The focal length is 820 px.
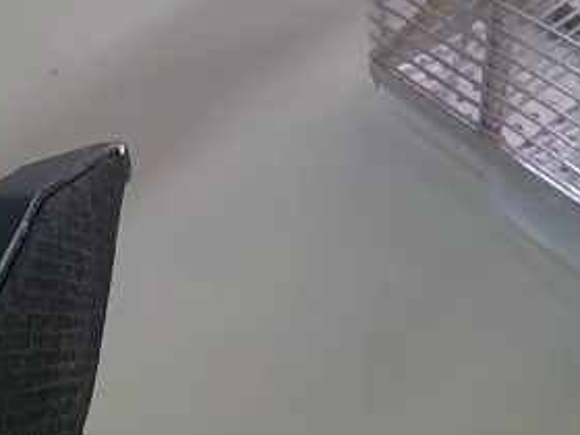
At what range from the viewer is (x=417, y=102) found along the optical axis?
0.35m

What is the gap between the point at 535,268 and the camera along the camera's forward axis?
29.8cm

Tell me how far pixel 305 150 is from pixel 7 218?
27.3cm

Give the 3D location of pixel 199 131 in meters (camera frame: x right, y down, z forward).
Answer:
(-0.039, -0.038, 0.354)

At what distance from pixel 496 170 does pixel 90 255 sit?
26.2cm

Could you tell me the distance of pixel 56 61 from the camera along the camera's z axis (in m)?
0.39

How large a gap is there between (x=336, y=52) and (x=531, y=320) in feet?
0.52

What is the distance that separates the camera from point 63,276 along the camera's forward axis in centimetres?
7.8

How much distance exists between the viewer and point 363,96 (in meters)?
0.36

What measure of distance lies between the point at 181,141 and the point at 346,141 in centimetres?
7.1

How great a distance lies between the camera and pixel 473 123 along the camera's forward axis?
1.079 feet

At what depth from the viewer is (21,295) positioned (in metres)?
0.07

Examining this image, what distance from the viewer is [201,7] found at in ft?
1.34

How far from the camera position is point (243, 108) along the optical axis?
36.0 cm

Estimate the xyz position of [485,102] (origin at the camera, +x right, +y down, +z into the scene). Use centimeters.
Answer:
(7.6, -4.5, 31.5)

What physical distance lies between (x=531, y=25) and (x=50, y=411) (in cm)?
26.5

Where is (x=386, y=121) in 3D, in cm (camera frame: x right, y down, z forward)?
(4.1, -4.1, 34.8)
